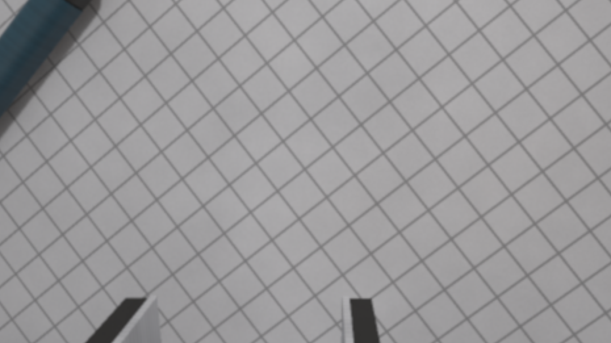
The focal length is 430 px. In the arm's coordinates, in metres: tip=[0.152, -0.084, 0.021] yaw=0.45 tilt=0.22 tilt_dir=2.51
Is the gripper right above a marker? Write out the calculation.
Marker: at (0, 75)
Spot straight below the gripper: (280, 292)
Offset right in the picture ≈ -0.098 m
Offset up in the picture ≈ 0.078 m
Picture right, in the arm's axes = (cos(yaw), sin(yaw)) = (cos(0.45), sin(0.45)) = (0.900, 0.435)
Picture up, in the arm's axes = (-sin(yaw), cos(yaw)) = (-0.435, 0.900)
Move = offset right × picture right + offset up × picture up = -0.098 × (0.900, 0.435) + 0.078 × (-0.435, 0.900) = (-0.122, 0.028) m
Target = tip + move = (0.152, -0.084) + (-0.122, 0.028) = (0.030, -0.056) m
Length of the move = √((-0.122)² + 0.028²) = 0.125 m
Lined up (within 0.02 m)? 0.125 ≥ 0.02, so no
